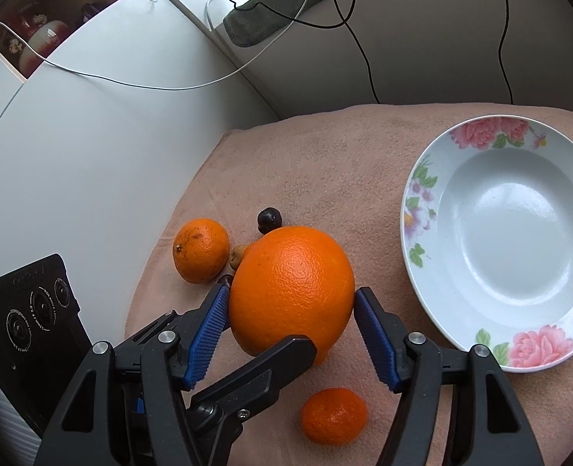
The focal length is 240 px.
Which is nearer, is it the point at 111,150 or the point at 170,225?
the point at 111,150

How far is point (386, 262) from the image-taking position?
165mm

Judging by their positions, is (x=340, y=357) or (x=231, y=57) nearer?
(x=340, y=357)

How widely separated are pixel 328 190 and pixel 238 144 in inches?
9.09

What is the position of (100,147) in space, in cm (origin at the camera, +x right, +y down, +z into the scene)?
(-28.5, -12.9, 27.0)

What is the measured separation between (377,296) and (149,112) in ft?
1.375

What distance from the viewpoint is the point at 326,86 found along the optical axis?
0.395 metres

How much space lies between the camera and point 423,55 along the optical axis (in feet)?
0.792

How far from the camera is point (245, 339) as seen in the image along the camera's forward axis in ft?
0.335

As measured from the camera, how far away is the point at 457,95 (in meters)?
0.269

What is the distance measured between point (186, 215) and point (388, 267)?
1.060 feet

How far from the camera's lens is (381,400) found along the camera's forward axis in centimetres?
11.7

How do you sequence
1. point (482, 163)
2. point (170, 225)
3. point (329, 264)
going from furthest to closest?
point (170, 225) → point (482, 163) → point (329, 264)

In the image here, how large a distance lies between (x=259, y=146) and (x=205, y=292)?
0.721 feet

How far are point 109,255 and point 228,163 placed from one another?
0.250 meters

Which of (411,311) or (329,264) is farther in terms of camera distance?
(411,311)

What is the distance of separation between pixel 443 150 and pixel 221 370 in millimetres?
268

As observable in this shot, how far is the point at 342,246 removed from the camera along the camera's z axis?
0.193 metres

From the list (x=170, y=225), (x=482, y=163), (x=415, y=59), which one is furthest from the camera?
(x=170, y=225)

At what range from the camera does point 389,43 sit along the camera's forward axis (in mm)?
253

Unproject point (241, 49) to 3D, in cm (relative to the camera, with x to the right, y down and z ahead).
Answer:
(-9.2, -37.0, 37.5)

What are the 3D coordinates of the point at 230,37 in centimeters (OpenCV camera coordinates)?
(-11.1, -37.8, 34.3)

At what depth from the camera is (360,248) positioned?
0.600ft
